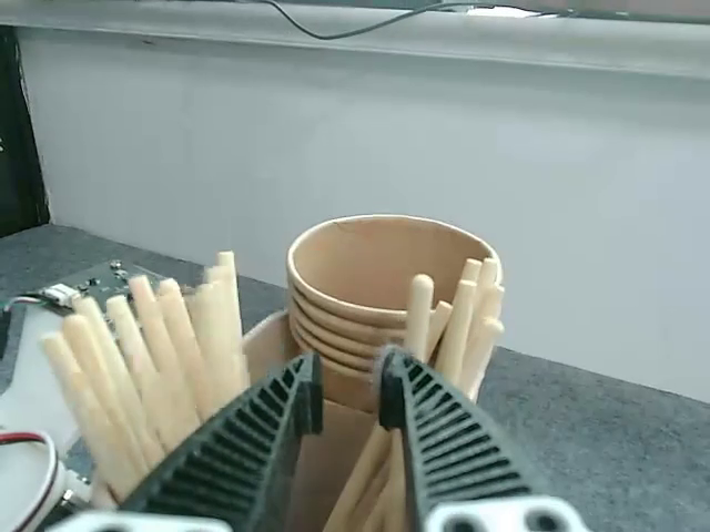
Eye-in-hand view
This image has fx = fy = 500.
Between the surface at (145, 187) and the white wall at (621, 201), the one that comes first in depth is the white wall at (621, 201).
